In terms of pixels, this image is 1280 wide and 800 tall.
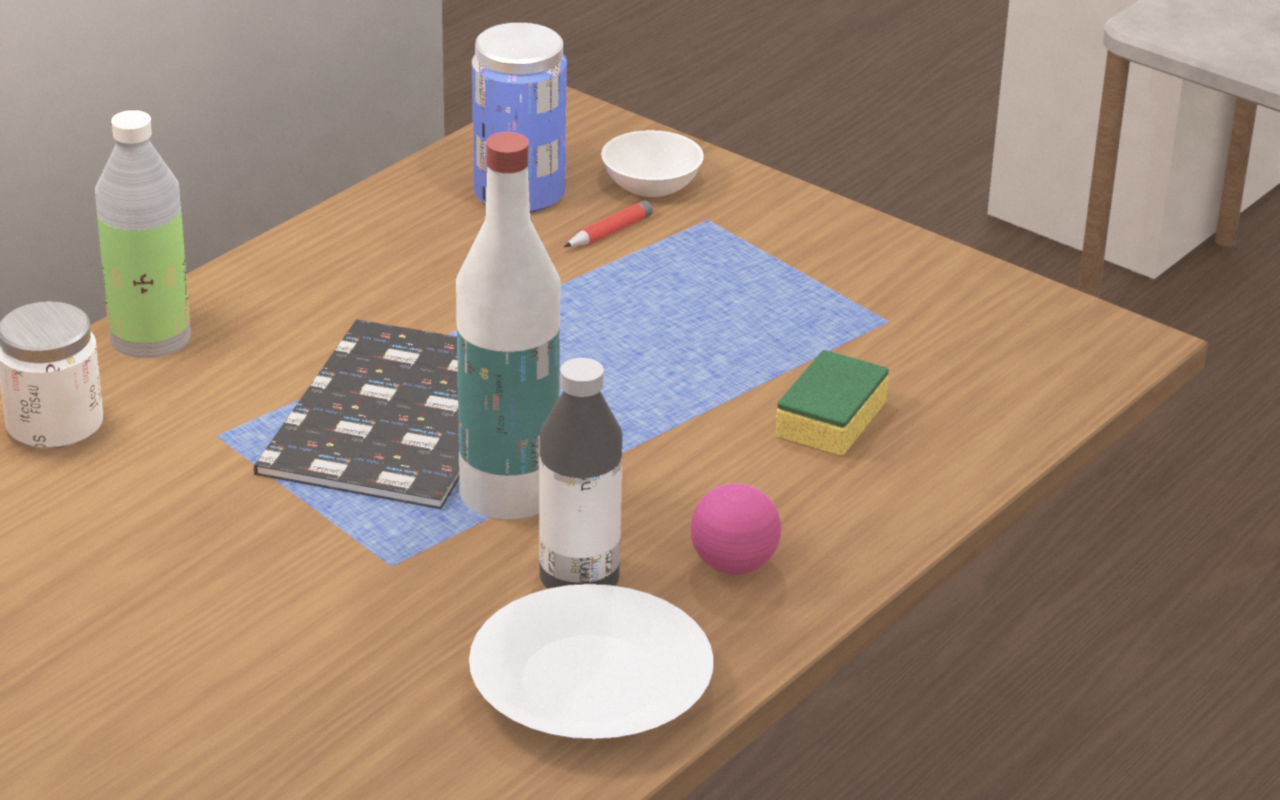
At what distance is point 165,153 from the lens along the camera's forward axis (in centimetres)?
255.9

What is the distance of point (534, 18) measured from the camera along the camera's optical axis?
14.281 ft

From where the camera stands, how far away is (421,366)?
7.471 feet

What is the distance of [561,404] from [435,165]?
65.4cm

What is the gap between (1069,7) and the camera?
3633 millimetres

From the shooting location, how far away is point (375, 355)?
2.289 meters

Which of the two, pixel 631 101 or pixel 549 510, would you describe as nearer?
pixel 549 510

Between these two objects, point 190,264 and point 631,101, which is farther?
point 631,101

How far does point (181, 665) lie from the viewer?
196.8 cm

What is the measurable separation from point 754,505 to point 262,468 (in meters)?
0.393

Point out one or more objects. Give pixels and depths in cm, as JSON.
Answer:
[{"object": "plate", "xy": [591, 661], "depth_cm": 197.5}]

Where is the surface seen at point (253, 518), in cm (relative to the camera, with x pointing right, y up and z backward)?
(-29.0, -8.9, -211.5)

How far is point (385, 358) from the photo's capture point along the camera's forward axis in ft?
7.500

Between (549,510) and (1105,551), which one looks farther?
(1105,551)

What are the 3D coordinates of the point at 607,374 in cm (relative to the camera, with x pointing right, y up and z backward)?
(-2.6, 2.1, -229.0)

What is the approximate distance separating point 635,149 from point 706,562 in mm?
626

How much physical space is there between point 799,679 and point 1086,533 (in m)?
1.342

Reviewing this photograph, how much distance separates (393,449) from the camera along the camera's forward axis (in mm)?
2178
